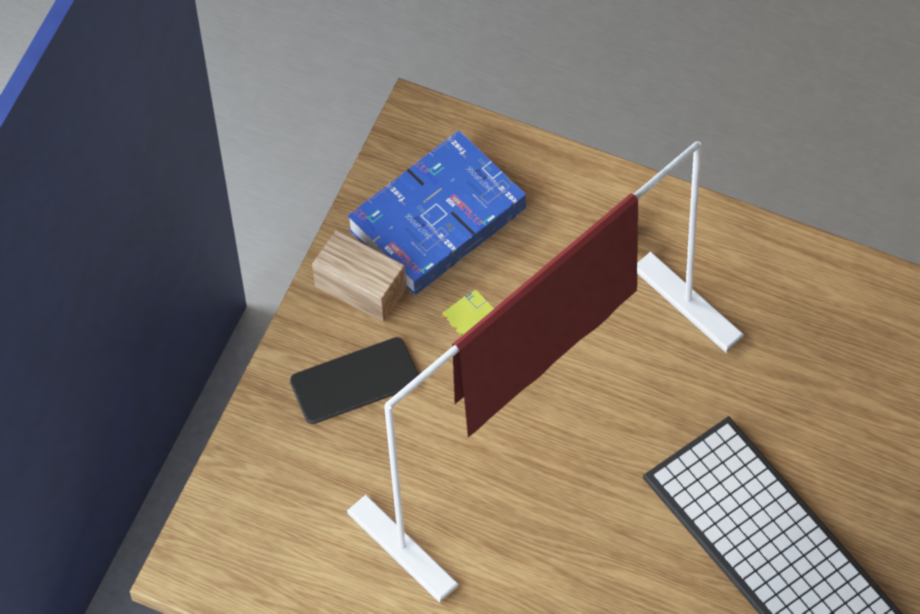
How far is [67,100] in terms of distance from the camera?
4.238m

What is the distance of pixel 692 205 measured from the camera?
4098 mm

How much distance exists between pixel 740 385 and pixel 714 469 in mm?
128

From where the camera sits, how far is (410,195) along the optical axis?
14.296 ft

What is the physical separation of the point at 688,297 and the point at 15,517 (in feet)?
3.140

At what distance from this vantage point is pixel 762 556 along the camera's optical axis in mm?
4137

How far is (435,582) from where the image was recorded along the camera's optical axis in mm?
4134

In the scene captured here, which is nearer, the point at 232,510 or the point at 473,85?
the point at 232,510

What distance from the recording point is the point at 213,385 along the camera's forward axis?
5224 mm

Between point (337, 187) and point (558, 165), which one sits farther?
point (337, 187)

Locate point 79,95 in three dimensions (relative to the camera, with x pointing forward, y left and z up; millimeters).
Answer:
(4272, 460, 256)

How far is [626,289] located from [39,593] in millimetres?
1131

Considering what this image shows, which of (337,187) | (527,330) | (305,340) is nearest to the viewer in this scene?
(527,330)

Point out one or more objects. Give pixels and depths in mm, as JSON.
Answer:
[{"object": "block", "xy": [359, 275], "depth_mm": 4276}, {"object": "book", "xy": [438, 211], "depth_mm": 4346}]

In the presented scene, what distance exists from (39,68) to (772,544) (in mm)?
1020

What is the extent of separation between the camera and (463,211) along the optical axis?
4344 millimetres

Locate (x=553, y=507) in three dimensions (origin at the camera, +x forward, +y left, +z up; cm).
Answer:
(418.9, -11.1, -23.8)

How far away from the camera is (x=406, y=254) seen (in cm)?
431.8
